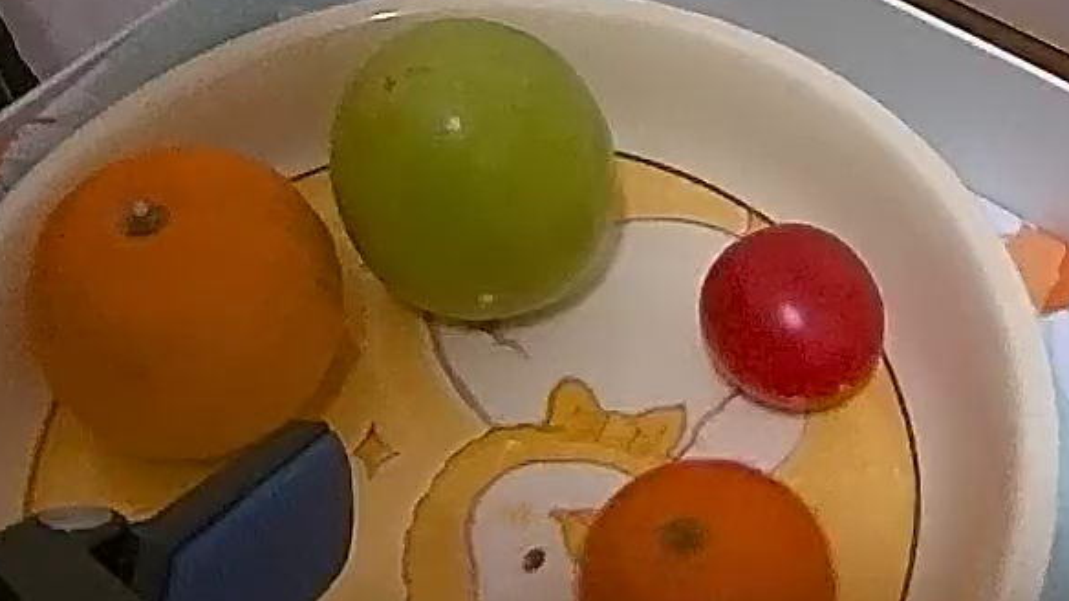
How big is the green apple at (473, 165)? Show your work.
True size ≈ 5.4 cm
Endpoints: (473, 19), (473, 321)
Apparent size = 321 - 19 = 302 px
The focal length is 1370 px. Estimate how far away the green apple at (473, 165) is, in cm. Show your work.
Depth = focal length · true size / apparent size = 1370 · 5.4 / 302 = 24.5 cm
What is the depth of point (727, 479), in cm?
19.9
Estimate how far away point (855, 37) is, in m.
0.277
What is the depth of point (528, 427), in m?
0.239
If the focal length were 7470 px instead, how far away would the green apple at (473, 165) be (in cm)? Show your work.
Depth = focal length · true size / apparent size = 7470 · 5.4 / 302 = 133.6 cm
